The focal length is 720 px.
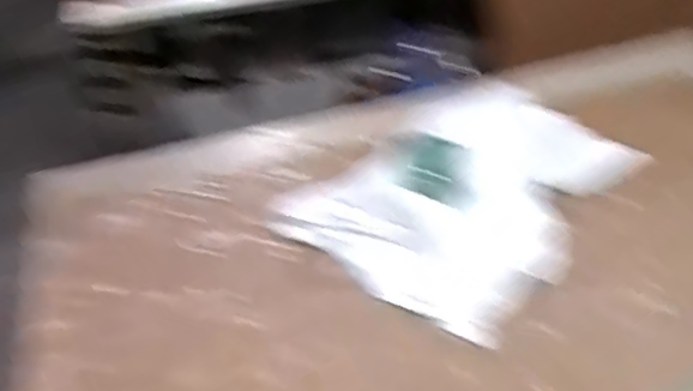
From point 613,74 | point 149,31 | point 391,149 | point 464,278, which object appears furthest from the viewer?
point 149,31

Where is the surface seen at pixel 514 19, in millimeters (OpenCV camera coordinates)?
(446, -465, 1909)

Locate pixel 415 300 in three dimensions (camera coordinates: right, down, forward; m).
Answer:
(0.065, 0.098, 0.675)

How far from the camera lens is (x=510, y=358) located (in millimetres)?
618

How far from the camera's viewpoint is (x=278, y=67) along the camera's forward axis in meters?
1.90

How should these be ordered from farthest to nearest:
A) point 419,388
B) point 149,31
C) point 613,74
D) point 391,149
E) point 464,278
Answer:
point 149,31 → point 613,74 → point 391,149 → point 464,278 → point 419,388

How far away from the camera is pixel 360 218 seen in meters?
0.76

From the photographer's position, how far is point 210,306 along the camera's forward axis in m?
0.70

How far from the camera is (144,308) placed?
702mm

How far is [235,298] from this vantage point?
706 millimetres

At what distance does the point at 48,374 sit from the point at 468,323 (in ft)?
1.22

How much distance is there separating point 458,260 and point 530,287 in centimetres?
8.3

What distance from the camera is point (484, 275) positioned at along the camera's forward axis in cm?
67.1

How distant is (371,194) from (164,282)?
23.1 centimetres

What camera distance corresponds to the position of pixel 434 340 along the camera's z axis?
0.64 meters

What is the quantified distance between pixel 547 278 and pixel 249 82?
4.624ft

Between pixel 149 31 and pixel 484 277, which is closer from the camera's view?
pixel 484 277

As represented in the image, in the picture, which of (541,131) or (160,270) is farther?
(541,131)

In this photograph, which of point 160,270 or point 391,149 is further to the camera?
point 391,149

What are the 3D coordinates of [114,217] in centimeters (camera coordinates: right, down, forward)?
(-26.4, 2.5, 82.1)

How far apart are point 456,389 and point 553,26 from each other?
1.47 m

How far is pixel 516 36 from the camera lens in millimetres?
1941

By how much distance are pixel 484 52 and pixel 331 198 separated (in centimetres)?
139.6
